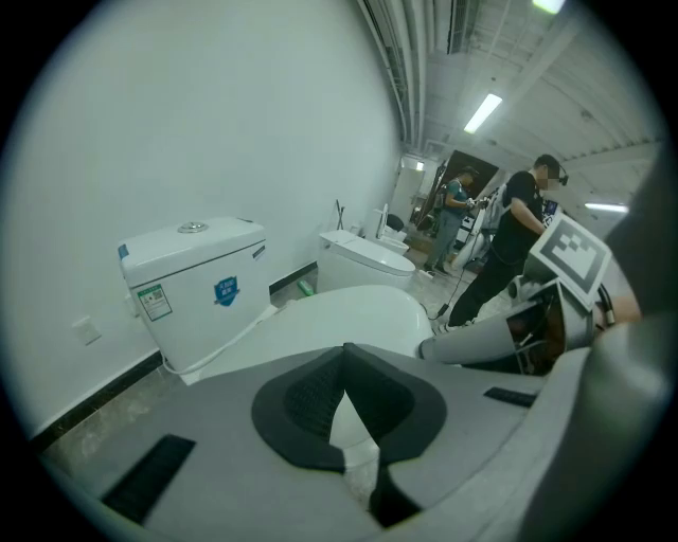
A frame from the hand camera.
[request] Say the depth of the spot at pixel 345,125.
[reply] 1.13 m
[request] Distance from camera to the spot at pixel 352,174 minus distance to the spot at pixel 338,251: what is it?
[reply] 0.61 m
[request] Depth to the spot at pixel 273,288, please.
[reply] 1.14 m
